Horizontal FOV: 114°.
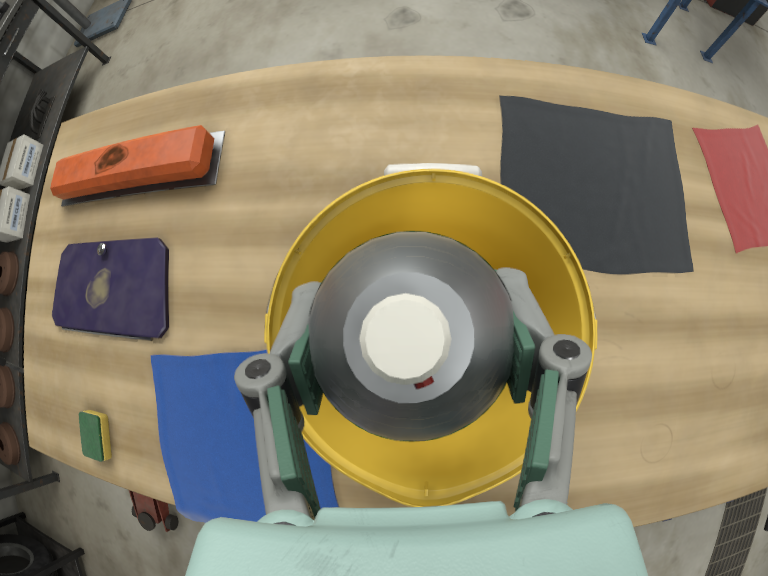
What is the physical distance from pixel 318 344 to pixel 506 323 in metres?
0.05

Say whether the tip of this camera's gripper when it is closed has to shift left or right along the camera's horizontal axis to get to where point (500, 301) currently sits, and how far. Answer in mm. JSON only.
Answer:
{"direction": "right", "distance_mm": 22}

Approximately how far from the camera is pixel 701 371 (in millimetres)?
503

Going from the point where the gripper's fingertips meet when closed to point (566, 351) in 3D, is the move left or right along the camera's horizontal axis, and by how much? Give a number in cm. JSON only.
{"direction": "right", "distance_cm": 3.9}

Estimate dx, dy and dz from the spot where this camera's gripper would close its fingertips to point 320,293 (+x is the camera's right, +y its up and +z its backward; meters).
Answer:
(-0.028, 0.010, 0.024)

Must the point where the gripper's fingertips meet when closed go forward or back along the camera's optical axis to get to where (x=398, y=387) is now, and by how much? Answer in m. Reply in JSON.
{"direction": "back", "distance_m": 0.045}

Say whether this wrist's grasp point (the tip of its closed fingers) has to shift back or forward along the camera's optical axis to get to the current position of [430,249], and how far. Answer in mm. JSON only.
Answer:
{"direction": "back", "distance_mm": 31}

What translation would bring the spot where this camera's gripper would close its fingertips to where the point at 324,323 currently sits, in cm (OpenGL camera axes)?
(-2.6, 0.2, 3.1)

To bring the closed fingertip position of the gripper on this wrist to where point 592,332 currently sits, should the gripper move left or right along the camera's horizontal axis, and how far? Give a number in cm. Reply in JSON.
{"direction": "right", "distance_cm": 16.6}

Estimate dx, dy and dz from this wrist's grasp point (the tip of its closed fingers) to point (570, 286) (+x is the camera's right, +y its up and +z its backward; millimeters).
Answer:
(154, 13, -176)

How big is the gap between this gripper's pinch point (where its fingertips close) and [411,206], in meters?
0.26

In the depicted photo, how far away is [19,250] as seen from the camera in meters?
1.48

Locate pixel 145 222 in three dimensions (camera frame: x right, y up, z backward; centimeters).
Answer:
(-45.6, 12.5, -63.3)

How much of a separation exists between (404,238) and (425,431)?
2.14 inches

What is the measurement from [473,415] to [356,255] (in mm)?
56

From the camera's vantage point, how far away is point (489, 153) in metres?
0.58

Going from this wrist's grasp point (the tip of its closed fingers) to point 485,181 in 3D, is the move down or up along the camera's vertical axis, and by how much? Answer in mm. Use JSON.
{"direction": "up", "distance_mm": 103}

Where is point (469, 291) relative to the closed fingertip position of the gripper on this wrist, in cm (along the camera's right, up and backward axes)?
(1.3, 1.1, 3.7)

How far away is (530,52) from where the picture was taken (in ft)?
5.08

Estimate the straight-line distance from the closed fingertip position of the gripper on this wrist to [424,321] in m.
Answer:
0.06
